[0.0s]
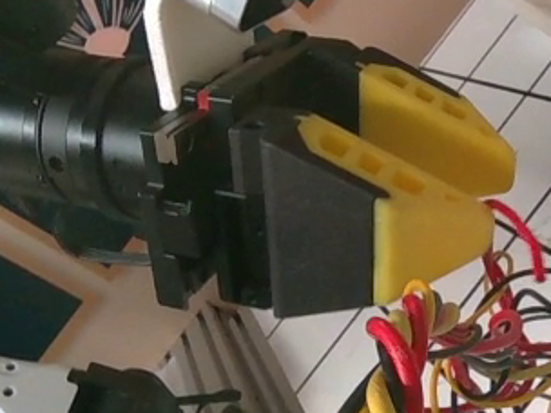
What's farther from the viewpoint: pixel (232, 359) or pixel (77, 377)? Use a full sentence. Of pixel (232, 359) and pixel (77, 377), the one sitting further away is pixel (232, 359).
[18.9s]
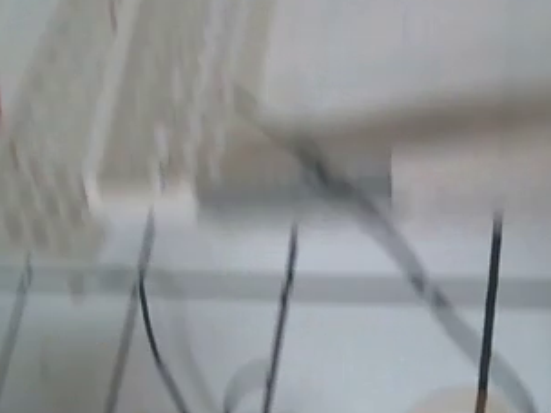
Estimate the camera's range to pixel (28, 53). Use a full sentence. From where the picture was taken, pixel (28, 53) is about 540 millimetres away.
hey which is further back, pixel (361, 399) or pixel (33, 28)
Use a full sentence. Comparing how far pixel (361, 399) and pixel (33, 28) are from the camera, the farther is pixel (33, 28).
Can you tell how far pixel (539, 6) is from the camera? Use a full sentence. The camera depth at pixel (539, 6) is 289 millimetres.
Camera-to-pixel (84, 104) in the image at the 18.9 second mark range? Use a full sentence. Pixel (84, 104) in the image at the 18.9 second mark lies at roughly 390 millimetres from the camera.
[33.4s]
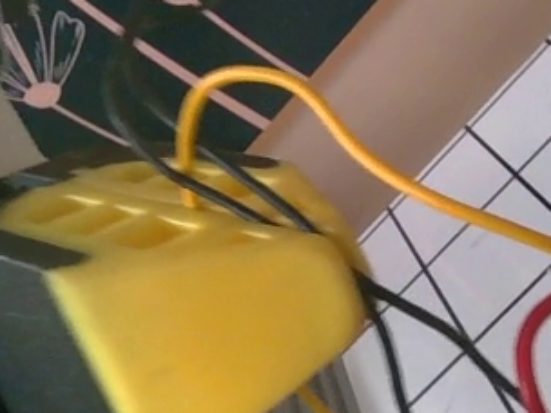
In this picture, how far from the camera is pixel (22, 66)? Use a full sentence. The z-distance from the camera to pixel (22, 66) is 626 millimetres.
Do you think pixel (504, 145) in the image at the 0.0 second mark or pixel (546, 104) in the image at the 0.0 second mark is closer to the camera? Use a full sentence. In the comparison between pixel (504, 145) in the image at the 0.0 second mark and pixel (546, 104) in the image at the 0.0 second mark, the closer to the camera is pixel (504, 145) in the image at the 0.0 second mark.
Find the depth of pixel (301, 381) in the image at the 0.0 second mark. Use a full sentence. The depth of pixel (301, 381) in the image at the 0.0 second mark is 571 millimetres.
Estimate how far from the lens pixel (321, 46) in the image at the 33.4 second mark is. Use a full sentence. The image puts pixel (321, 46) in the image at the 33.4 second mark at a depth of 647 millimetres.
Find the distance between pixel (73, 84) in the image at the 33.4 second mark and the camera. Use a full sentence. Pixel (73, 84) in the image at the 33.4 second mark sits 637 millimetres from the camera.
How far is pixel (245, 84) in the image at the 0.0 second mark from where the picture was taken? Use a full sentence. Pixel (245, 84) in the image at the 0.0 second mark lies at roughly 219 millimetres from the camera.
